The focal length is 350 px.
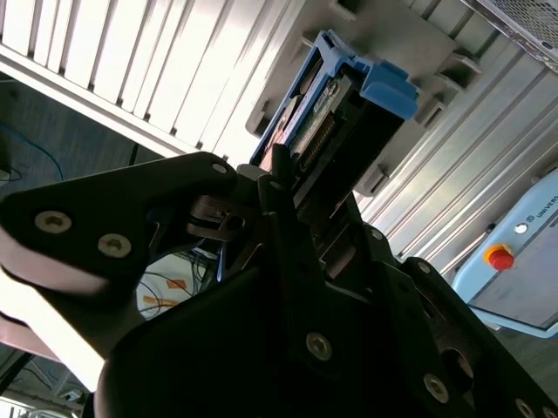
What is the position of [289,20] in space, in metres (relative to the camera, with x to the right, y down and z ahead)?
(0.013, -0.217, 0.397)

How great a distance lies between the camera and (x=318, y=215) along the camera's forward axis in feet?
0.475

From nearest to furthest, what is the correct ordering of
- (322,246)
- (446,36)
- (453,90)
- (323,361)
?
(323,361), (322,246), (446,36), (453,90)

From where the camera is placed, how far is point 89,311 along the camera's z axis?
0.070 meters

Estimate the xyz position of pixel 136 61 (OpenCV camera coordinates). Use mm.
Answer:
(-180, -186, 435)

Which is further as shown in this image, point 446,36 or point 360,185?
point 360,185

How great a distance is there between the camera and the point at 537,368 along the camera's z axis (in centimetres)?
200.1

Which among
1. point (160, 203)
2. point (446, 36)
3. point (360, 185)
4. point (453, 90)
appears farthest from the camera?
point (360, 185)

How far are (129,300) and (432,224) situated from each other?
52.1 cm

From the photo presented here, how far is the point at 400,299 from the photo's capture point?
9.1 centimetres

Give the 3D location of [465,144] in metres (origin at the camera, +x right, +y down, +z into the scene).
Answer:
(0.248, -0.083, 0.456)

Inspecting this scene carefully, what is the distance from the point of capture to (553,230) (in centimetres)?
47.3

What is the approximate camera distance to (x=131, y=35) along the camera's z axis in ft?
1.375

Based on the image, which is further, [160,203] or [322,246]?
[322,246]

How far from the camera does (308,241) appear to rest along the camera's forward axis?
3.89 inches

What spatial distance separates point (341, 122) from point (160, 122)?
40.2cm

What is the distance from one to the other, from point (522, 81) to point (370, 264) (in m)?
0.434

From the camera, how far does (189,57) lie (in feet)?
1.406

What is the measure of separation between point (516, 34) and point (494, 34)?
0.136ft

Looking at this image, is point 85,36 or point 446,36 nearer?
point 446,36

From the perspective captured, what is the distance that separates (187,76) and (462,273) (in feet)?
1.590

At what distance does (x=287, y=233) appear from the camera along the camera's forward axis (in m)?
0.097

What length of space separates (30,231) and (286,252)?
2.20 inches
